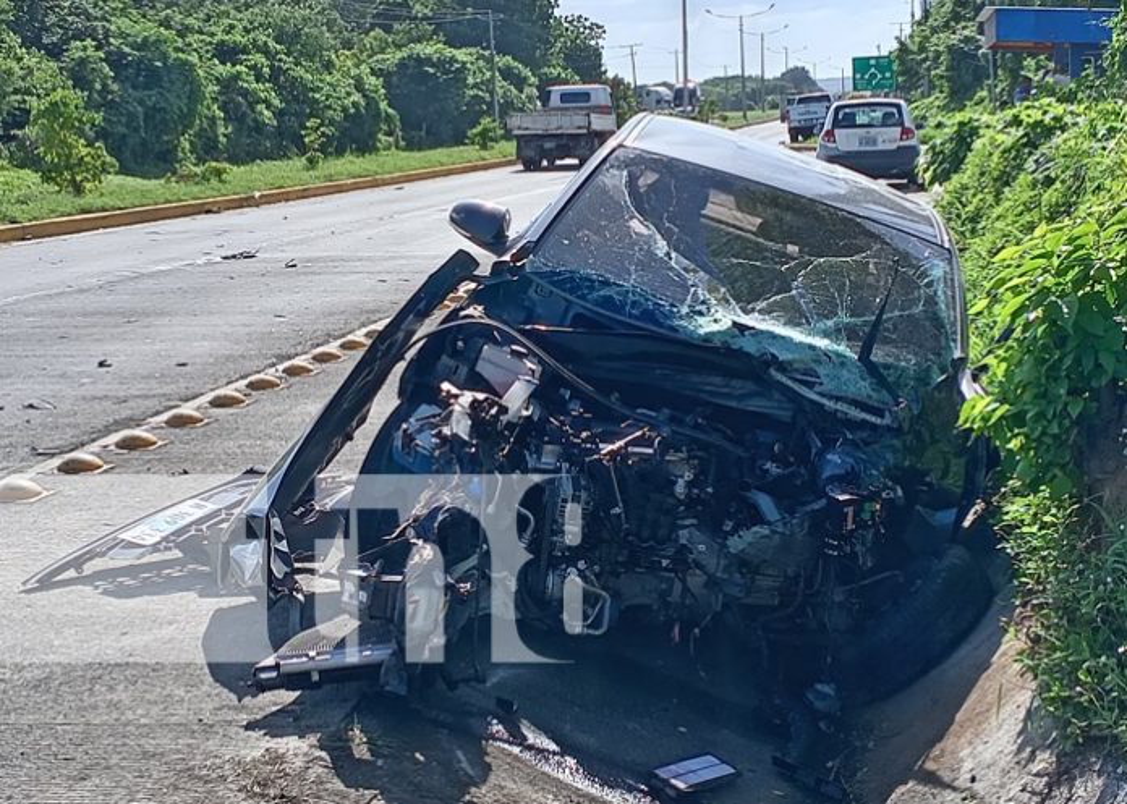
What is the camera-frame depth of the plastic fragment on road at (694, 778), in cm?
408.6
